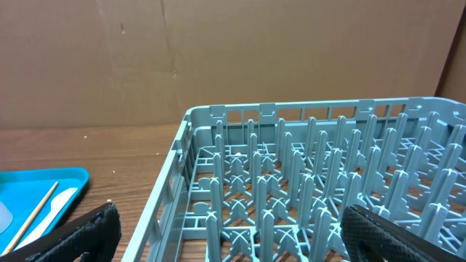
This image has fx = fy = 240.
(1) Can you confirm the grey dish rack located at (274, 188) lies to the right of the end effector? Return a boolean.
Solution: true
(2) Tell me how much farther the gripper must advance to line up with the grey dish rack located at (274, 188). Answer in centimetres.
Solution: ~22 centimetres
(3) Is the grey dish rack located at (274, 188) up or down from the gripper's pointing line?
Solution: down
